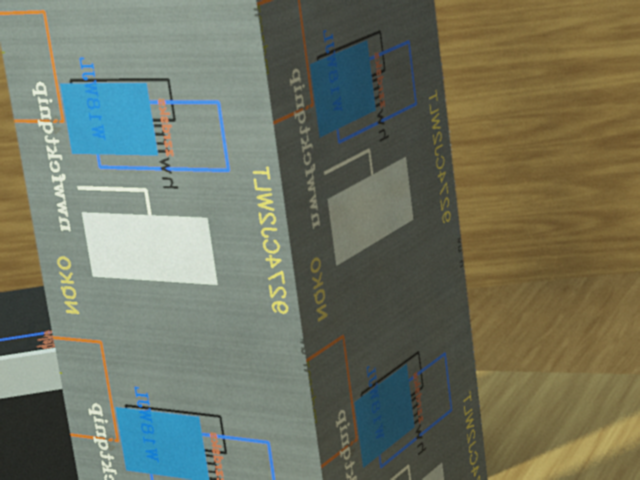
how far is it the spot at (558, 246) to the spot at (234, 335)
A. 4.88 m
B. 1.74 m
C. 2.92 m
C.

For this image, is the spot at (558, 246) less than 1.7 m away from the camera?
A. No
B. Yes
A.

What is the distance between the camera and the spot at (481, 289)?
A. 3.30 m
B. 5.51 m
A.

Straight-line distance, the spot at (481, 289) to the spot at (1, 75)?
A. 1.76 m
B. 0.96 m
B.

